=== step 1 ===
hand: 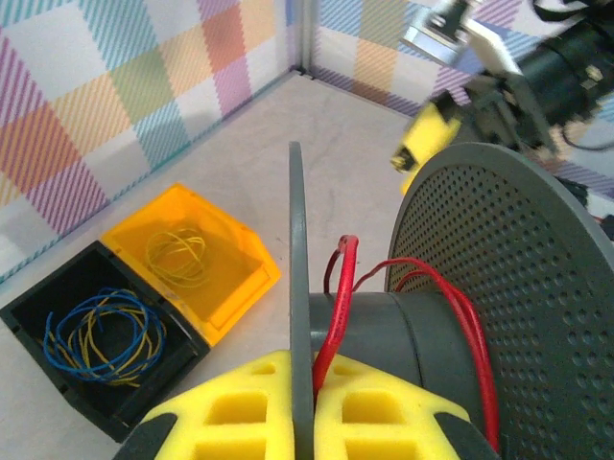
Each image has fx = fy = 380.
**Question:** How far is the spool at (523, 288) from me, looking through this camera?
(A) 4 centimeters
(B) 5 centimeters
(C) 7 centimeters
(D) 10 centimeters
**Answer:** D

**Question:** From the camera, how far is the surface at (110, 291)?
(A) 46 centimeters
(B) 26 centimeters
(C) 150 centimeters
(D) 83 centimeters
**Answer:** A

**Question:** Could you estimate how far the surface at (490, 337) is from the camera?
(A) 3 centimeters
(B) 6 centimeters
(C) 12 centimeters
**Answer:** C

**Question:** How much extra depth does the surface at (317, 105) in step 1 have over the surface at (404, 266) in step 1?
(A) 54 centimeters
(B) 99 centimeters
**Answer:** A

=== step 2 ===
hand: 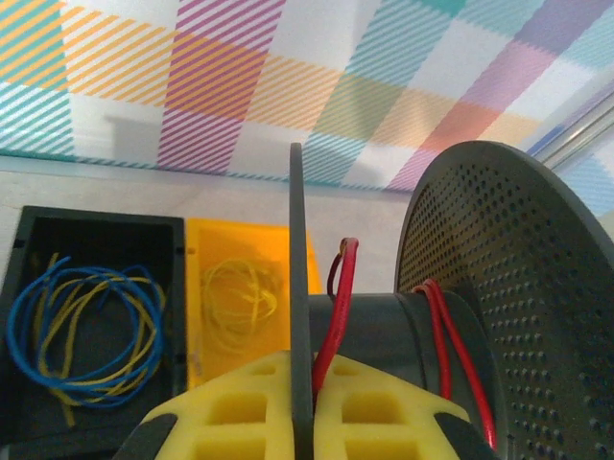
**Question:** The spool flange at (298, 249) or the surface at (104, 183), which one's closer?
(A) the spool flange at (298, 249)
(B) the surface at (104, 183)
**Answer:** A

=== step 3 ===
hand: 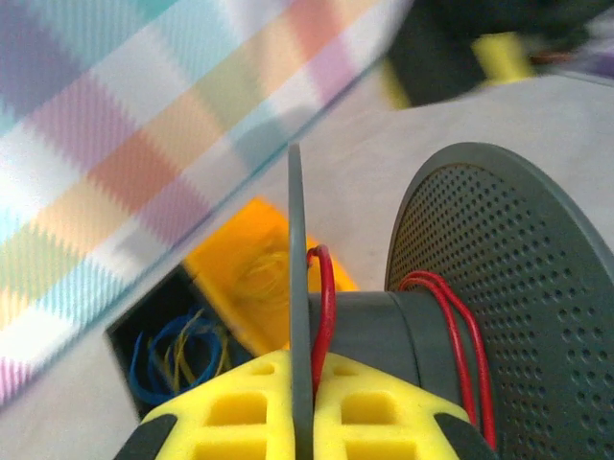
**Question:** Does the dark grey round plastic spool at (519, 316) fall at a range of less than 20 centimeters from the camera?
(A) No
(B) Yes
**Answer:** B

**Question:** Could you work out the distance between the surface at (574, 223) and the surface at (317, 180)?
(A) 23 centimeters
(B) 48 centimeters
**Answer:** B

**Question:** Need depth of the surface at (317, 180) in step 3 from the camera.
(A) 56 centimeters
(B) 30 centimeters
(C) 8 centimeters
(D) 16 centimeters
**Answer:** A

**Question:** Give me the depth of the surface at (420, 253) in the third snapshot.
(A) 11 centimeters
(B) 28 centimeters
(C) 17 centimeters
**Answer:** C

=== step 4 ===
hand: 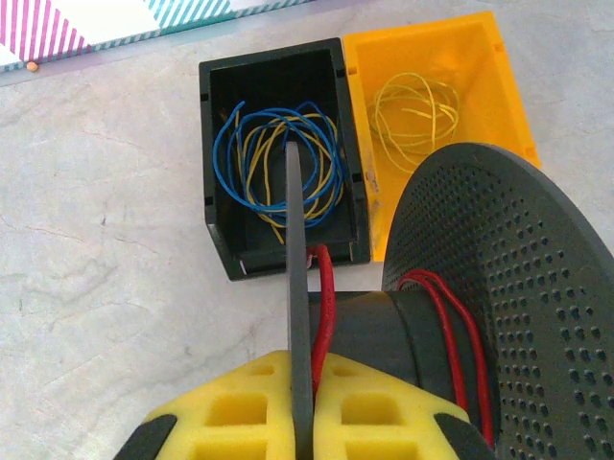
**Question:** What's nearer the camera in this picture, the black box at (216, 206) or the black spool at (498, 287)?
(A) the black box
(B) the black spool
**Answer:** B

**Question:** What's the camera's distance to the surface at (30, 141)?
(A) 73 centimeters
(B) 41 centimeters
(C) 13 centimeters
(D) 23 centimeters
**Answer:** B

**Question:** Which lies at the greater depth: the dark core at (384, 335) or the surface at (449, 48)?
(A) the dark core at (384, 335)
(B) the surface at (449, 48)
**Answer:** B

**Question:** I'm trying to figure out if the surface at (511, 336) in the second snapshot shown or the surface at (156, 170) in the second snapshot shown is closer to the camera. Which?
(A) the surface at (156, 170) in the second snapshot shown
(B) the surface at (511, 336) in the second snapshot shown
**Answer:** B

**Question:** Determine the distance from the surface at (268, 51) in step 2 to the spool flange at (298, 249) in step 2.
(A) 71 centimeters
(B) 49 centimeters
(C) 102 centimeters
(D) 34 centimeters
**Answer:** D

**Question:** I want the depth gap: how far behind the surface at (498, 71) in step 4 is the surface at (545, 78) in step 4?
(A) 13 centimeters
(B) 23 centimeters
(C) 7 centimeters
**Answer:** C

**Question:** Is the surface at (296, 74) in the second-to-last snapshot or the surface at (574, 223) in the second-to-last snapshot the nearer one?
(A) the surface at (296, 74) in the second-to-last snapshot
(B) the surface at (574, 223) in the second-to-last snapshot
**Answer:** B

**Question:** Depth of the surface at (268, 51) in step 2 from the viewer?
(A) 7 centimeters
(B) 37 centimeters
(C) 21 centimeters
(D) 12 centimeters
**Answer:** B

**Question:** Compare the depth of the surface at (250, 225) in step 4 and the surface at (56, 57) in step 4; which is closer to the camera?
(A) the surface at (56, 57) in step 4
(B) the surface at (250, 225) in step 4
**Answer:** B

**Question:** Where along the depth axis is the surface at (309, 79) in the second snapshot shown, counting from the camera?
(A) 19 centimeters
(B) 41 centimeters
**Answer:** B

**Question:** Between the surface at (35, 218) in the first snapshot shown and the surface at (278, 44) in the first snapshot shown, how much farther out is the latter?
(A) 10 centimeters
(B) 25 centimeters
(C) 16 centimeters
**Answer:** B

